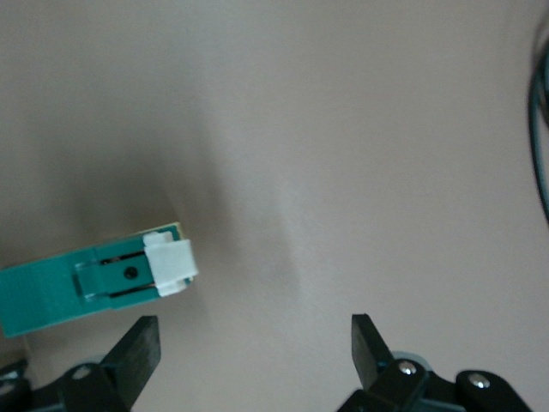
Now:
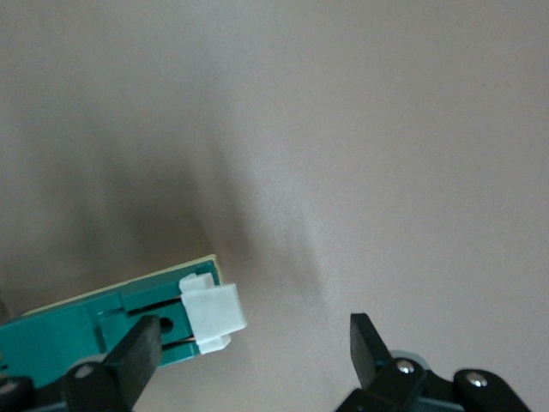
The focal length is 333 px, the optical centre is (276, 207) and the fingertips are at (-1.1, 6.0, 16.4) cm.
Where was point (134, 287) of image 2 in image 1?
[107, 244]
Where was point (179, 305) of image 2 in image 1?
[143, 257]
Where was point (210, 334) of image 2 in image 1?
[167, 279]
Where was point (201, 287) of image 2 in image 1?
[161, 242]
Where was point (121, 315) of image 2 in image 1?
[95, 265]
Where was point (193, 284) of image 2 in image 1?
[155, 239]
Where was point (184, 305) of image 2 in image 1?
[147, 256]
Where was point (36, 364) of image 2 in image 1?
[22, 305]
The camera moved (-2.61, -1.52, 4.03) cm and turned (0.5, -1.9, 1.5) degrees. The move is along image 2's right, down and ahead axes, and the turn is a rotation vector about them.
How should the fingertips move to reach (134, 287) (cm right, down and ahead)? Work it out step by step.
In image 1: (107, 244)
Lens distortion: small
Without the rotation = (107, 244) rotated by (-0.5, 1.9, -1.5) degrees = (122, 251)
Parallax in y = 251 - 287 = -36 px
Pixels from centre = 251 - 207 = 44 px
Depth = (focal length · move down - pixels from centre · move ahead) / parallax = (333 · (-1.52) - 44 · 4.03) / (-36) = (-506.16 - 177.32) / (-36) = -683.48 / (-36) = 19.0 cm
Right of the camera = (x - centre x) · depth / focal length = (134 - 276) · 19.0 / 333 = -8.1 cm
Down from the camera = (y - centre y) · depth / focal length = (287 - 207) · 19.0 / 333 = 4.6 cm
Offset = (right, down, depth) - fingertips = (-8.1, 4.6, 19.0) - (-1.1, 6.0, 16.4) = (-7.0, -1.4, 2.6) cm
Between the fingers? no
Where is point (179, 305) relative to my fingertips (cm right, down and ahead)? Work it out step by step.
In image 1: (143, 257)
Lens distortion: small
Without the rotation = (143, 257) rotated by (-0.5, 1.9, -1.5) degrees = (157, 263)
Parallax in y = 263 - 305 = -42 px
Pixels from centre = 263 - 207 = 56 px
Depth = (focal length · move down - pixels from centre · move ahead) / parallax = (333 · (-1.52) - 56 · 4.03) / (-42) = (-506.16 - 225.68) / (-42) = -731.84 / (-42) = 17.4 cm
Right of the camera = (x - centre x) · depth / focal length = (179 - 276) · 17.4 / 333 = -5.1 cm
Down from the camera = (y - centre y) · depth / focal length = (305 - 207) · 17.4 / 333 = 5.1 cm
Offset = (right, down, depth) - fingertips = (-5.1, 5.1, 17.4) - (-1.1, 6.0, 16.4) = (-4.0, -0.9, 1.0) cm
Between the fingers? maybe
